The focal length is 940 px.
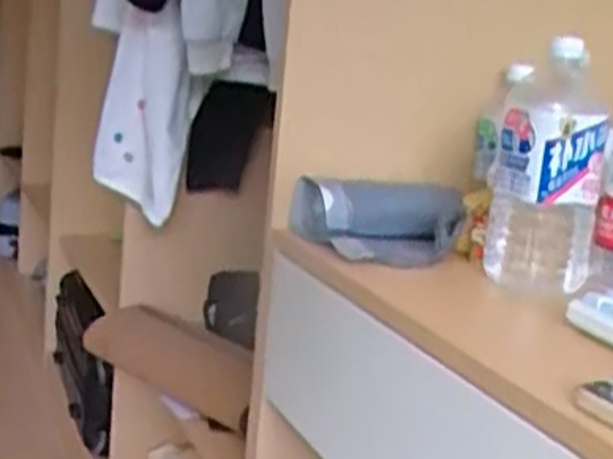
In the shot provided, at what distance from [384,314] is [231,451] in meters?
0.525

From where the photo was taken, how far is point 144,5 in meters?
1.524

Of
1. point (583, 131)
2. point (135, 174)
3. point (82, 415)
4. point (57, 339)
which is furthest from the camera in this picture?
point (57, 339)

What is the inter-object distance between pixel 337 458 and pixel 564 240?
424 mm

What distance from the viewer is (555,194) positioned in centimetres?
81.9

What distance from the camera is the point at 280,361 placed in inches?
39.48

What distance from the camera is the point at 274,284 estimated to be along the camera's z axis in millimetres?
989

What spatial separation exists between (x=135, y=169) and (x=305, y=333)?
0.874 m

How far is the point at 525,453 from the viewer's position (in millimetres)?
1165

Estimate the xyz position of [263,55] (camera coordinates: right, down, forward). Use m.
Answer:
(-0.076, -0.306, 1.661)

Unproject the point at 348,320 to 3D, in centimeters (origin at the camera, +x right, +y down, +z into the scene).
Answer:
(4.4, 9.7, 99.3)

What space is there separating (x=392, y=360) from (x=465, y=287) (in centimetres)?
15.8

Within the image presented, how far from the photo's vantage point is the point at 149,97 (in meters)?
1.690

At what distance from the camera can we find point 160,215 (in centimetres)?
164.3

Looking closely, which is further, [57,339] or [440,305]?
[57,339]

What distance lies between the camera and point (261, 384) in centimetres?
101.5

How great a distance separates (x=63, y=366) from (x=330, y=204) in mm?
1638

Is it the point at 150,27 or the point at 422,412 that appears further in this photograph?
the point at 150,27

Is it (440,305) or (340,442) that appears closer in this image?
(440,305)

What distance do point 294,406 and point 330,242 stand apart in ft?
0.731

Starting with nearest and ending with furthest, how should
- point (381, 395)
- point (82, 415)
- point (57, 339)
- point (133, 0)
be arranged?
point (381, 395), point (133, 0), point (82, 415), point (57, 339)

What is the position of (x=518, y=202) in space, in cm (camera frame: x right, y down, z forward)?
(19.3, -2.4, 85.1)

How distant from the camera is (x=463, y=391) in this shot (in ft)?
3.641
